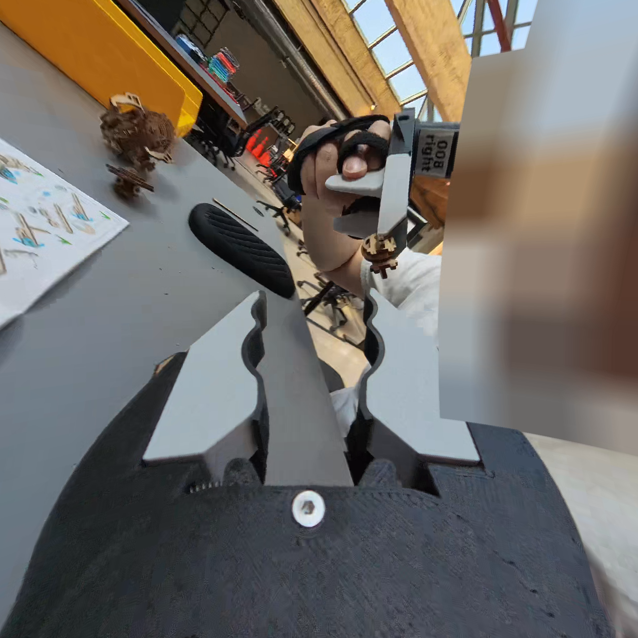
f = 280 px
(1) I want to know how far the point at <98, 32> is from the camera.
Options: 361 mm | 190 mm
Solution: 361 mm
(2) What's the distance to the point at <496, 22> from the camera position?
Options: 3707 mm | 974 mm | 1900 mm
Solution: 3707 mm
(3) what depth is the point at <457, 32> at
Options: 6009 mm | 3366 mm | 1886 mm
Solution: 3366 mm
